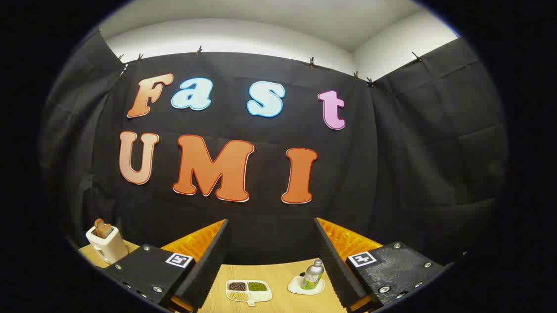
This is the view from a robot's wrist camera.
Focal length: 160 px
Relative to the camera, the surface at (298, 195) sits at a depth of 75.7 centimeters.
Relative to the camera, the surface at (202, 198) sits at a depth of 65.7 centimeters.
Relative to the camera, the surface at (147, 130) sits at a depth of 61.6 centimeters.
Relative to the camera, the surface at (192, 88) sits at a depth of 68.7 centimeters.
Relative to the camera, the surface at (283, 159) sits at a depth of 75.6 centimeters.
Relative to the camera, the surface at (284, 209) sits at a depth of 73.5 centimeters.
